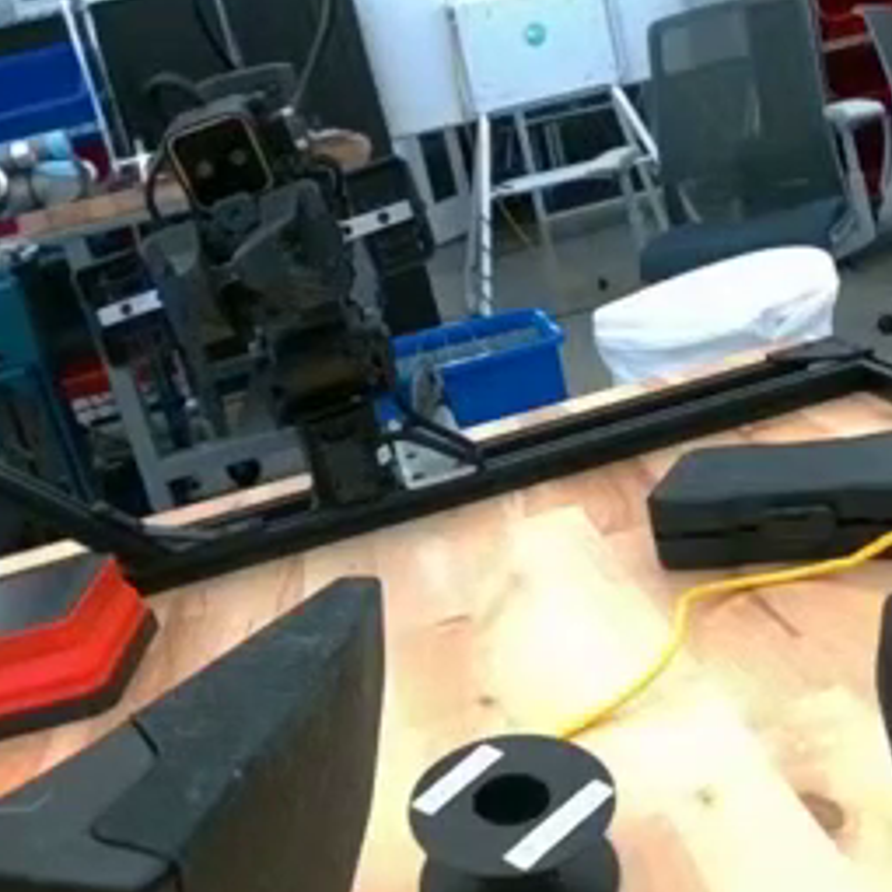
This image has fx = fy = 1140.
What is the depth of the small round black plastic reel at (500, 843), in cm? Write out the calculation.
True span ≈ 5.9 cm
Edges: (418, 843), (606, 843)
Apparent span = 606 - 418 = 188 px
Distance from the camera = focal length * true span / apparent span = 1140 * 5.9 / 188 = 35.8 cm
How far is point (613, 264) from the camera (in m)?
4.659
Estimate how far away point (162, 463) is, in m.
2.598
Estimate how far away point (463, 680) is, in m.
0.533
